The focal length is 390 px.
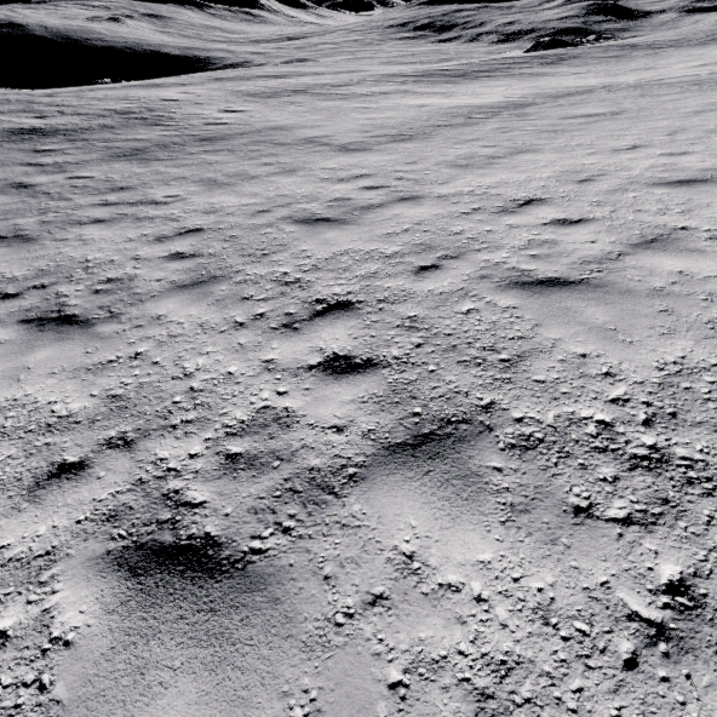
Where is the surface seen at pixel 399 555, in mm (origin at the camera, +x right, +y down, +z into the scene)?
(229, 1103, 2149)

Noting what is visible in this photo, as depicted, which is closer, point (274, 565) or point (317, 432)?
point (274, 565)

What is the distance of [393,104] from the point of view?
18733 mm

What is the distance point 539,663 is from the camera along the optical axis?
1.69m

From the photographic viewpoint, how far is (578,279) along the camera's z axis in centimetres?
415

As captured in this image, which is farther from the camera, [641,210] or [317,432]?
[641,210]

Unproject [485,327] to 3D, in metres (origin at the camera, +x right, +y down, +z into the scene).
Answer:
(1.22, -0.30, 3.71)

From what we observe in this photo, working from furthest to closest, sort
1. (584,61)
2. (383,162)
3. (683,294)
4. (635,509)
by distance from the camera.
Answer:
(584,61)
(383,162)
(683,294)
(635,509)

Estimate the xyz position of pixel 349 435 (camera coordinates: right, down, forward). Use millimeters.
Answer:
(-65, 577, 2899)

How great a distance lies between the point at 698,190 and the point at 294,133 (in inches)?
484

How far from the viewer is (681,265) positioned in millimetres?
4073

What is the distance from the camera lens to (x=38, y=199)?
9.29m

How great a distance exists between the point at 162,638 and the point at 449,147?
11.5 meters

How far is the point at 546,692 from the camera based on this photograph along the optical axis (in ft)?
5.29

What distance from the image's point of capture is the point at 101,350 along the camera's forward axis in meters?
4.34

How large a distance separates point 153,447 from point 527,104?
18746 mm

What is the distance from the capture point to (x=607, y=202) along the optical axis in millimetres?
5782

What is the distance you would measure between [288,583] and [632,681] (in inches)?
64.6

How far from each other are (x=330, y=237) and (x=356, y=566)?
511 cm

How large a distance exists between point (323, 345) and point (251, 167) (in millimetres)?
8658

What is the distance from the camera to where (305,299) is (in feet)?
15.2

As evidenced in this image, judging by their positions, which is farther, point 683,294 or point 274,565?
point 683,294

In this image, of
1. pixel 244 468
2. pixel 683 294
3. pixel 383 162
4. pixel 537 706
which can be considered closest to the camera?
pixel 537 706
